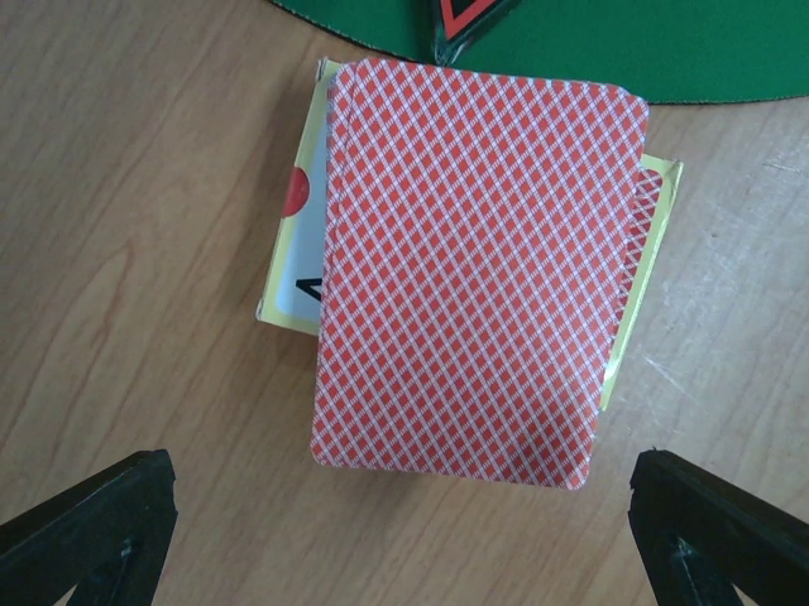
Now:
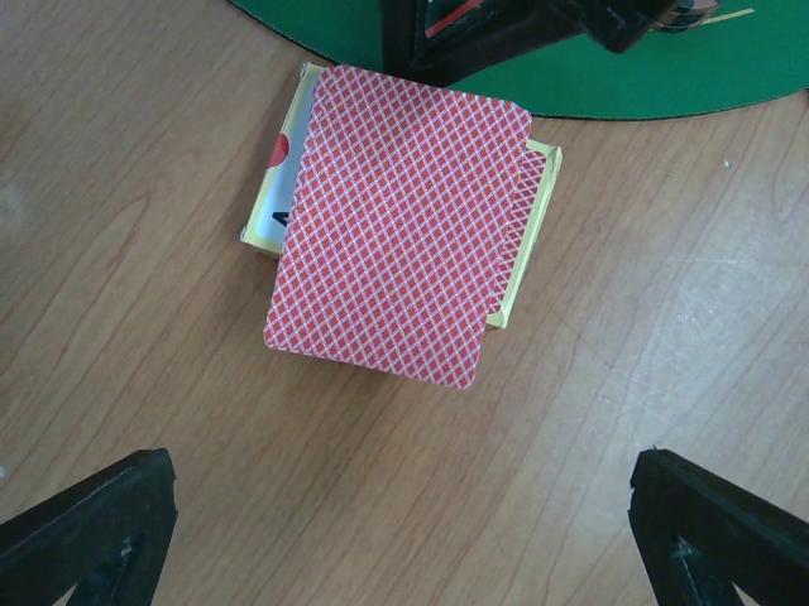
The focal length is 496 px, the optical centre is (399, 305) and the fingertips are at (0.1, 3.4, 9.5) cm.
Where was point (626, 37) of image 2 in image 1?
out of view
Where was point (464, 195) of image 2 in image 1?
[560, 233]
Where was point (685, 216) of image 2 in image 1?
out of view
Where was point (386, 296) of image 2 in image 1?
[465, 383]
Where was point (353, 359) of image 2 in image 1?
[431, 467]
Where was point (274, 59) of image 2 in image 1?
[275, 44]
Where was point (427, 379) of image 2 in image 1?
[529, 481]
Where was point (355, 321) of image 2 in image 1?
[428, 420]
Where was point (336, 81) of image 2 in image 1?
[363, 85]
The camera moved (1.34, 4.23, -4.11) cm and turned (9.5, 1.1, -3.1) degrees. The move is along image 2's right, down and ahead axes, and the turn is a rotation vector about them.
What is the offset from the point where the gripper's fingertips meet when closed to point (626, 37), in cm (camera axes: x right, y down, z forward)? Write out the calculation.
In image 1: out of view, so can't triangulate
Depth by eye: about 9.4 cm
Right of the camera = (x - centre x) * depth / focal length = (626 - 399) * 9.4 / 496 = 4.3 cm
Down from the camera = (y - centre y) * depth / focal length = (37 - 305) * 9.4 / 496 = -5.1 cm
Offset = (right, down, depth) - fingertips = (4.3, -5.1, 9.4) - (0.1, 3.4, 9.5) = (4.2, -8.5, -0.1) cm
Between the fingers? no
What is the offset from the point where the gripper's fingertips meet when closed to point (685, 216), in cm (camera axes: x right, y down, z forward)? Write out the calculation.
In image 1: out of view, so can't triangulate
Depth by eye: about 18.6 cm
Right of the camera: about 10.9 cm
Down from the camera: about -3.4 cm
Offset = (right, down, depth) - fingertips = (10.9, -3.4, 18.6) - (0.1, 3.4, 9.5) = (10.8, -6.8, 9.1) cm
Between the fingers? no
